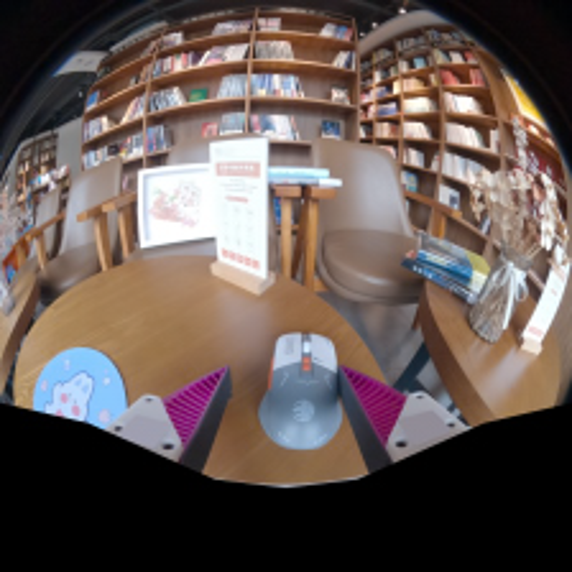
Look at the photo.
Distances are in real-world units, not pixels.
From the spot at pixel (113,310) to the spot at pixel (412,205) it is 304 cm.
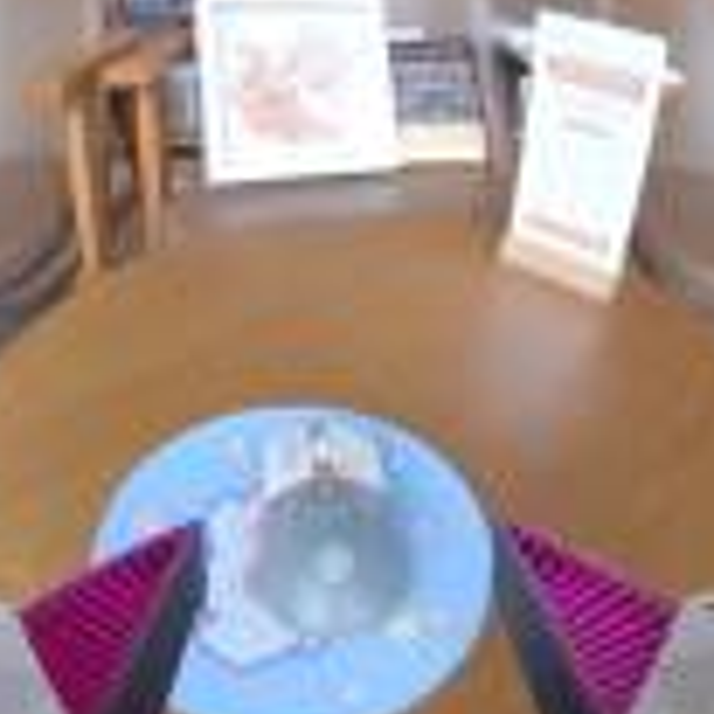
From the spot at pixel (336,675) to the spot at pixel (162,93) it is 81 cm.
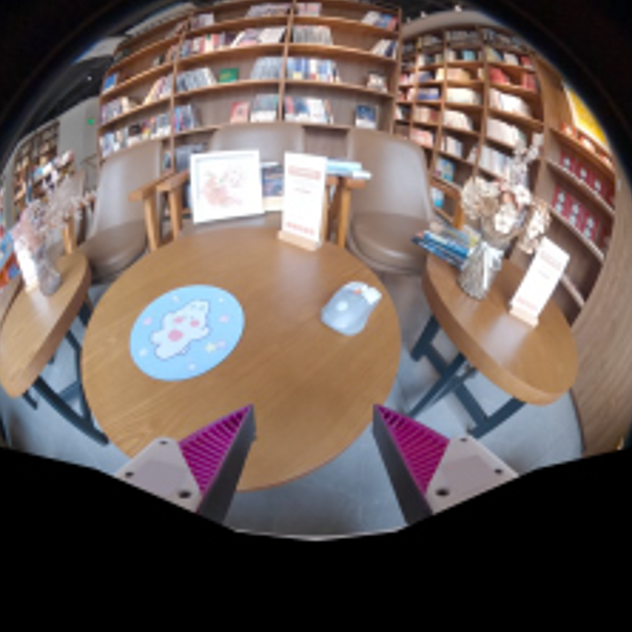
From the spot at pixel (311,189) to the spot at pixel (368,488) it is 86 cm.
